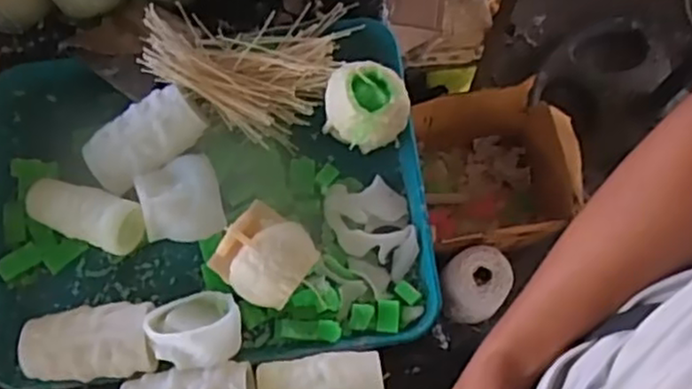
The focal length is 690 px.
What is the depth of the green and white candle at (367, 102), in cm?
66.9
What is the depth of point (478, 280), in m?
1.217
